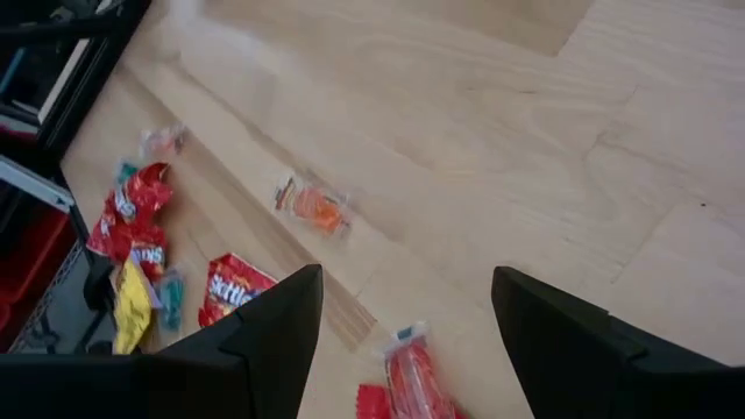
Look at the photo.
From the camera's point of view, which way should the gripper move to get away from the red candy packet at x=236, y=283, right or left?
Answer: right
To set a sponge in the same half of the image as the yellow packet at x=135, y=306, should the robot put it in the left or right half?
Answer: left
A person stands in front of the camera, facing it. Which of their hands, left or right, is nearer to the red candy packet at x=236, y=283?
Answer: right
